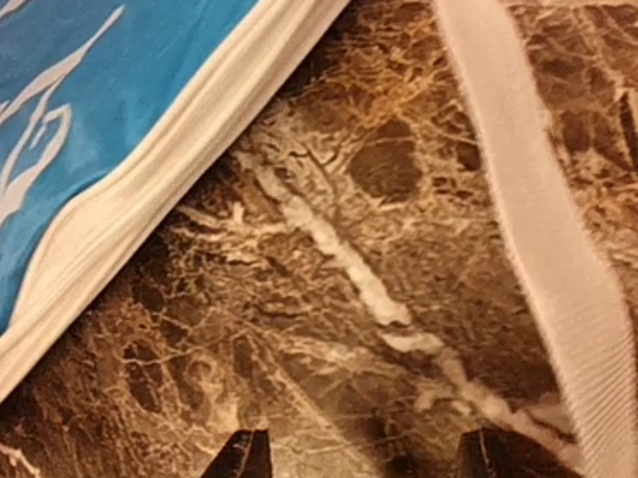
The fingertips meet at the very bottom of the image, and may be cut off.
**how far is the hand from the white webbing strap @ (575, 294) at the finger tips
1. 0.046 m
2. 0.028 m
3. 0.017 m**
1

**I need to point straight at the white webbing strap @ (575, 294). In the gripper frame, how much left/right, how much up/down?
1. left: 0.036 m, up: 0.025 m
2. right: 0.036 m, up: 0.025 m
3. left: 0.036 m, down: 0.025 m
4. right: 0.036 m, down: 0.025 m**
2

